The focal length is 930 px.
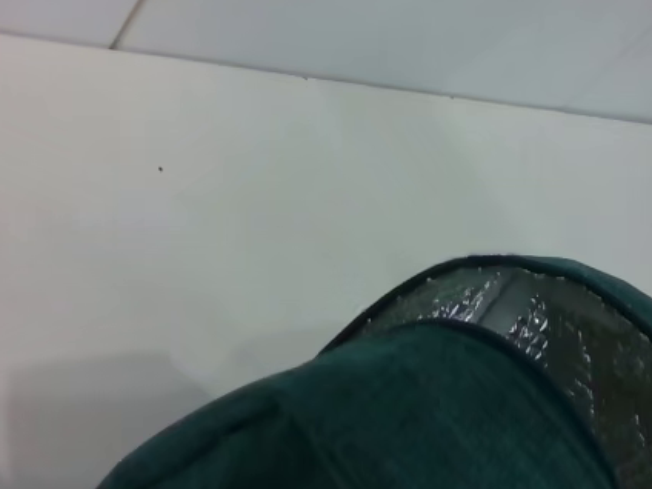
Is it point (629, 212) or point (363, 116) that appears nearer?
point (363, 116)

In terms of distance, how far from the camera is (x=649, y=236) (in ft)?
2.278

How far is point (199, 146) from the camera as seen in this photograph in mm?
449

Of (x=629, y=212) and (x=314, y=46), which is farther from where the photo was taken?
(x=629, y=212)

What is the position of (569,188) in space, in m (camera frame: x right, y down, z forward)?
(0.172, -0.040, 0.660)

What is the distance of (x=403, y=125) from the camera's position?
1.876 feet

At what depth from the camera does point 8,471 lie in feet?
0.992

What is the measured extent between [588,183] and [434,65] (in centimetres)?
17.1

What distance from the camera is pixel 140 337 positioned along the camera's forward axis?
0.365 metres

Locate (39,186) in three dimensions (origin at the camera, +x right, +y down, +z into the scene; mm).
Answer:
(-113, -23, 378)

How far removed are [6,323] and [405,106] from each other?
31.9 cm

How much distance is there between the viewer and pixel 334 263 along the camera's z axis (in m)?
0.461

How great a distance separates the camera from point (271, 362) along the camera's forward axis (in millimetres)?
398

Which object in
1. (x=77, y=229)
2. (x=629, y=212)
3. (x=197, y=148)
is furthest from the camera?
(x=629, y=212)

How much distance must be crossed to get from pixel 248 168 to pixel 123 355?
0.139m

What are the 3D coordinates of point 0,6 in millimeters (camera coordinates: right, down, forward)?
(-133, -97, 398)

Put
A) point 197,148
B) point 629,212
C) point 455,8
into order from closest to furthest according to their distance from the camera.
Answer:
point 197,148, point 455,8, point 629,212

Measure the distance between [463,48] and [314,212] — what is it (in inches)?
6.85

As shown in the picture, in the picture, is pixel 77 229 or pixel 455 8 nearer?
pixel 77 229

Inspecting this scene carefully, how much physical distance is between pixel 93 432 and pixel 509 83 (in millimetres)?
418

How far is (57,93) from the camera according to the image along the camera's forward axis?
0.413 meters

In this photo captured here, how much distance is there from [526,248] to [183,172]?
0.797ft

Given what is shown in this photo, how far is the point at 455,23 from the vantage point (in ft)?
1.811
